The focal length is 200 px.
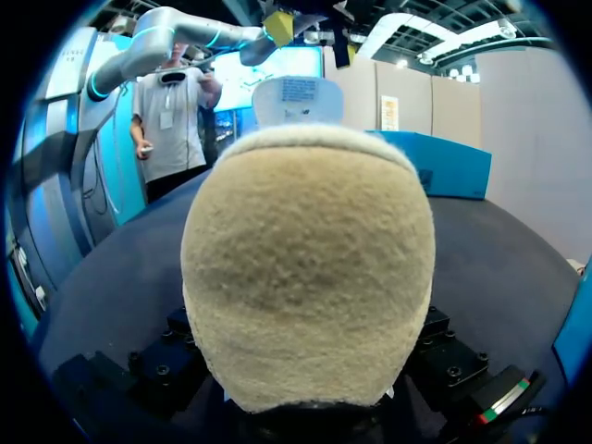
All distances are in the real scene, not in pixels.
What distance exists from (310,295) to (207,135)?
2.347m

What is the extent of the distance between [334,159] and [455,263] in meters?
0.218

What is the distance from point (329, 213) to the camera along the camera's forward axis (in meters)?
0.044

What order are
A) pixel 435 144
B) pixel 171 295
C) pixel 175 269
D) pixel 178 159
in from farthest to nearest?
pixel 178 159, pixel 435 144, pixel 175 269, pixel 171 295

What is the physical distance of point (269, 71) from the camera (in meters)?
1.374

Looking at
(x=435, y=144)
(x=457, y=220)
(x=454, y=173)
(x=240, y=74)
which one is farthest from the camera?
(x=240, y=74)

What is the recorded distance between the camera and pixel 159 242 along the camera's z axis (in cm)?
22.4

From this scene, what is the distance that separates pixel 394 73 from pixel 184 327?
2651 millimetres

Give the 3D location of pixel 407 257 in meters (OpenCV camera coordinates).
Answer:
(0.026, 0.008, 0.047)

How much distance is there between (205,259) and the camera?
47 mm

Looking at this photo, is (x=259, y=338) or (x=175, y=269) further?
(x=175, y=269)

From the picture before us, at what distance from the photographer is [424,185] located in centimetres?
38.1

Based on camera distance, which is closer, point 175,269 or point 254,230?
point 254,230

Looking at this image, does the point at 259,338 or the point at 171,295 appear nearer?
the point at 259,338

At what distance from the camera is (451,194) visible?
392 millimetres

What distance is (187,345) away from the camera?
5.5cm

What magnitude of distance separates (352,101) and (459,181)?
1807mm

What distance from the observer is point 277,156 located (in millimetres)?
46

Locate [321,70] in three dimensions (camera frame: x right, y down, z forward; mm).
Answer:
(117, -1497, 1415)

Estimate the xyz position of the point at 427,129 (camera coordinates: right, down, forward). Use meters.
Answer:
(1.558, -1.293, 1.971)

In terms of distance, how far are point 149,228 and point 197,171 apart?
743mm

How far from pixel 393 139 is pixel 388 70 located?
2.110 meters

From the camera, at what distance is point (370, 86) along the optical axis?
5.510 feet
